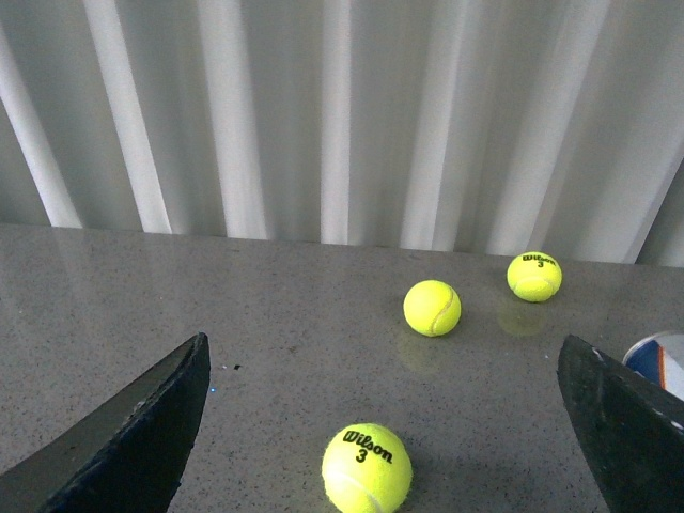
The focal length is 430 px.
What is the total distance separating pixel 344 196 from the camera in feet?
2.130

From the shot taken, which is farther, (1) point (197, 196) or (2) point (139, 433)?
(1) point (197, 196)

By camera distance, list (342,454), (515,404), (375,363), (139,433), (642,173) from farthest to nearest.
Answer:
(642,173) > (375,363) > (515,404) > (342,454) > (139,433)

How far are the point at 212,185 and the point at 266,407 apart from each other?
0.391 m

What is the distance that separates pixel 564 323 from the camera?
1.772ft

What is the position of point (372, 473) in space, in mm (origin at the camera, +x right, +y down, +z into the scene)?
(21, 145, 291)

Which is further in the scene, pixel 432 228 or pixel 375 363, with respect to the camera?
pixel 432 228

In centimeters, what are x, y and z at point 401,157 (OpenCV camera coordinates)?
(8.7, -15.4, 62.4)

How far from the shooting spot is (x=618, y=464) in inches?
3.19

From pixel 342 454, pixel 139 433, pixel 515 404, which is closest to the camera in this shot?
pixel 139 433

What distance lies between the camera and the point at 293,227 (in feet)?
2.302

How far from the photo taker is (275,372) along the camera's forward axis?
0.451 metres

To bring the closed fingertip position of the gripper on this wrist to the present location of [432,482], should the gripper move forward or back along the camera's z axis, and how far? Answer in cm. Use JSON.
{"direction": "forward", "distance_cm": 24.9}

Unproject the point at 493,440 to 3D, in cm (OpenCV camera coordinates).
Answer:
(13.8, 16.2, 38.6)

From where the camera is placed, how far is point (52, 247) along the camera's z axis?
26.09 inches

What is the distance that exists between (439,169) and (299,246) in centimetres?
24.8

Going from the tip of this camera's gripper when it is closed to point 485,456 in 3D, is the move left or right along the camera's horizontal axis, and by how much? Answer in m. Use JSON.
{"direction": "right", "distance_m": 0.118}

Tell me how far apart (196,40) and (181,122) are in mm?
119

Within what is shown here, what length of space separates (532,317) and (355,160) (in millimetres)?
324

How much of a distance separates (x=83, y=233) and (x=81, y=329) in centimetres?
27.4

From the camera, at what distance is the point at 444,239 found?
0.684 meters

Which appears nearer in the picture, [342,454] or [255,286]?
[342,454]

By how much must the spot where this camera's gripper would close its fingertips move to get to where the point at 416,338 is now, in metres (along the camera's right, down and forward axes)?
(0.079, 0.068, 0.402)

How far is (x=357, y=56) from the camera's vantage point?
1.779 feet

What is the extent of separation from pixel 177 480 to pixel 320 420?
330 mm

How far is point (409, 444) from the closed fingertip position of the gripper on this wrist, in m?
0.317

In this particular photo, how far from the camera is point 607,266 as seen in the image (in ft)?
2.195
